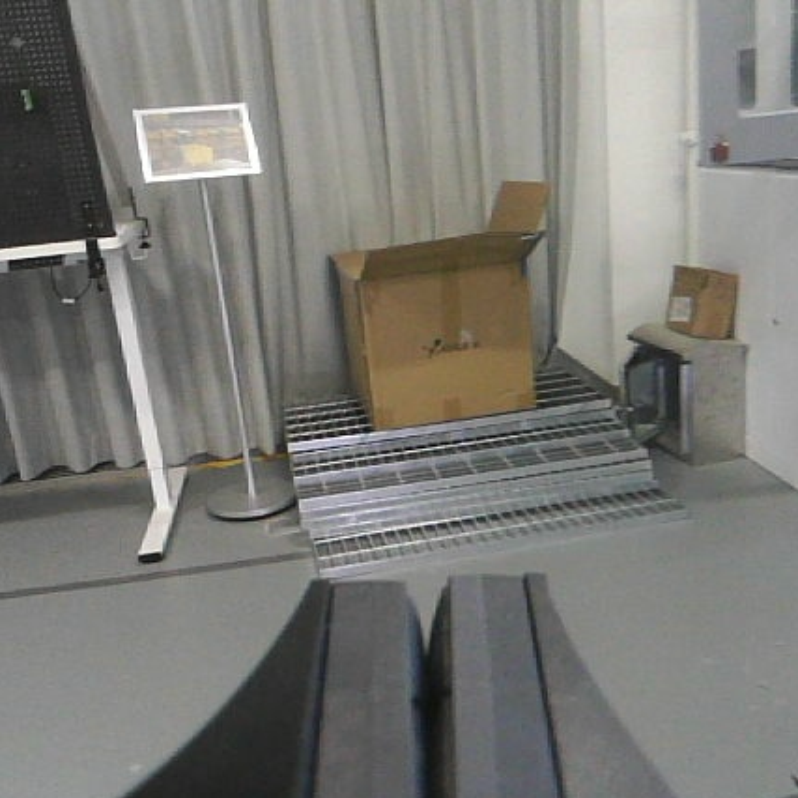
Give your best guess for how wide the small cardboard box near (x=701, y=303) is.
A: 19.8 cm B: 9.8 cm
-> A
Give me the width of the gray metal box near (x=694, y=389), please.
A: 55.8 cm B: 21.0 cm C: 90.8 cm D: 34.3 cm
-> D
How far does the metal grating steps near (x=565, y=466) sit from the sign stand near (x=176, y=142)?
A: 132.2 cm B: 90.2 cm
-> A
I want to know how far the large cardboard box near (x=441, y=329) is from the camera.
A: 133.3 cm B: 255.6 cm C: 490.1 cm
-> B
